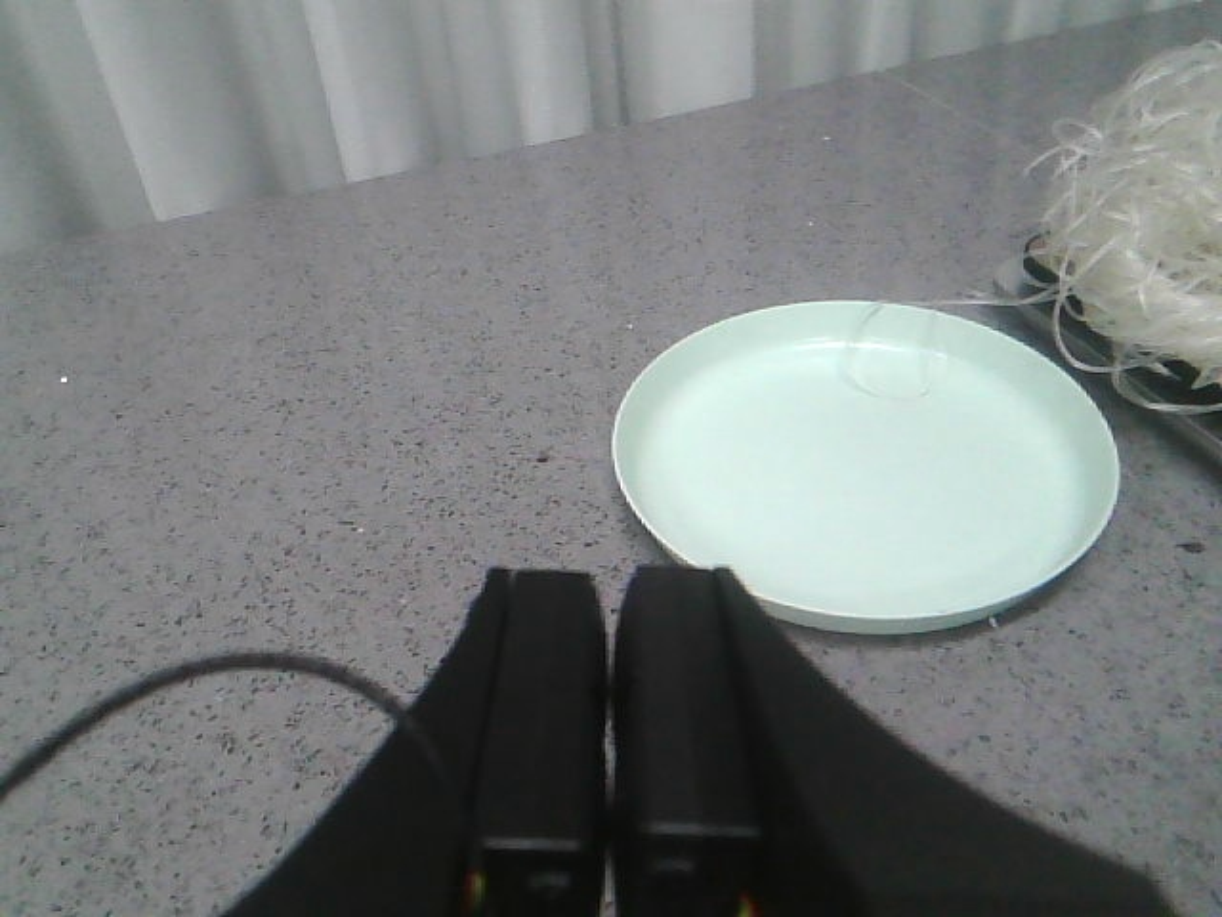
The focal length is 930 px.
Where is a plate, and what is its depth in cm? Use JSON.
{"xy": [892, 469], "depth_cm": 36.5}
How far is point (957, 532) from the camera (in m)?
0.336
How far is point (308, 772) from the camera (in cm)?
28.7
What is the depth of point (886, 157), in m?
0.596
